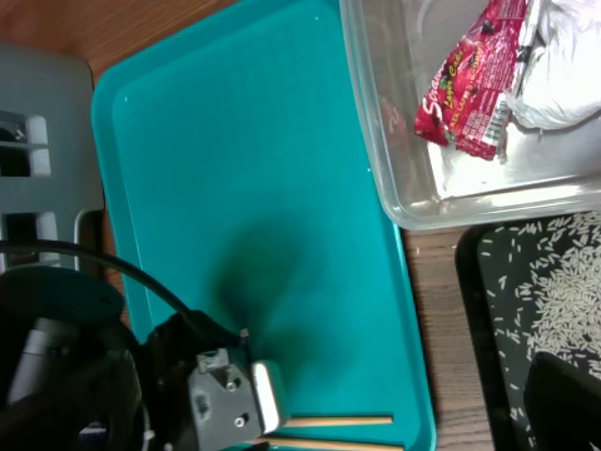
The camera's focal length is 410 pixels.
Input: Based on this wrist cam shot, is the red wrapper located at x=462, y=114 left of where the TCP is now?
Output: No.
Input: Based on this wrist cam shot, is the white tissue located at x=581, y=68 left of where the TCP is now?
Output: No.
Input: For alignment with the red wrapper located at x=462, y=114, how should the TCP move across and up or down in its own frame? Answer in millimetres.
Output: 88 to the right; 25 up
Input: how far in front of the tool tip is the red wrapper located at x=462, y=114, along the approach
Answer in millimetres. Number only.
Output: 206
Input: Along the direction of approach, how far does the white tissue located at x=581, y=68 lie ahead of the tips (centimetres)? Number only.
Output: 16.9
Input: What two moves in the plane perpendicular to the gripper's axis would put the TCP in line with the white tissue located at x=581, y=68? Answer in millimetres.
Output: 139 to the right; 57 up
